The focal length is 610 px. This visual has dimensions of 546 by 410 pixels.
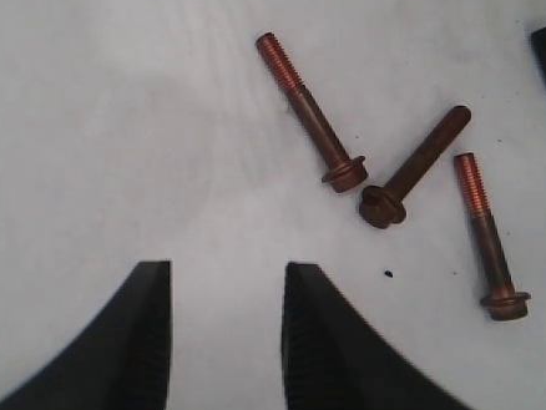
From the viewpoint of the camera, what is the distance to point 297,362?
0.351 feet

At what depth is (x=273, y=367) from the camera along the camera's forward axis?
0.812 feet

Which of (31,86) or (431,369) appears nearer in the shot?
(31,86)

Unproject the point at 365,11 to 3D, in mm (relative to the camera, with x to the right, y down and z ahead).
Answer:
(42, -87, 275)

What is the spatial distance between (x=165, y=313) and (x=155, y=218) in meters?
0.13

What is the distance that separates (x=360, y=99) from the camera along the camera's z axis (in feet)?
0.89

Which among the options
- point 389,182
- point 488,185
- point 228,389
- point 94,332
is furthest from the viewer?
point 488,185

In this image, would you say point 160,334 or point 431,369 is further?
point 431,369

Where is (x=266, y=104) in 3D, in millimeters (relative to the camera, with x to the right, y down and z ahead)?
(-3, -42, 253)

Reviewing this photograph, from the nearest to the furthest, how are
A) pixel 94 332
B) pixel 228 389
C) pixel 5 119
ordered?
pixel 94 332 → pixel 5 119 → pixel 228 389

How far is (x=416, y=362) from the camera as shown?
10.69 inches

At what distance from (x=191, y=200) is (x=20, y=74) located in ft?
0.26

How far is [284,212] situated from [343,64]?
72 millimetres

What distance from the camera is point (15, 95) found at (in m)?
0.22

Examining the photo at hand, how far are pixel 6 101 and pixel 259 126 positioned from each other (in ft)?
0.32

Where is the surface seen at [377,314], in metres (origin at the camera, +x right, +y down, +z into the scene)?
(0.043, 0.045, 0.266)

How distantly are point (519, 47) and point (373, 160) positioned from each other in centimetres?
10.2

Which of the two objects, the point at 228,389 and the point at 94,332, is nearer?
the point at 94,332

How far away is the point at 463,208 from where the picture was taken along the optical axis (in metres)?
0.29

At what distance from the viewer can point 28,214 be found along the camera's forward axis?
21.5cm

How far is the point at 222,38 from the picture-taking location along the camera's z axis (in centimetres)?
24.8

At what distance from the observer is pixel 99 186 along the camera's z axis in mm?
226

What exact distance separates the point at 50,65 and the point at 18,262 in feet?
0.24
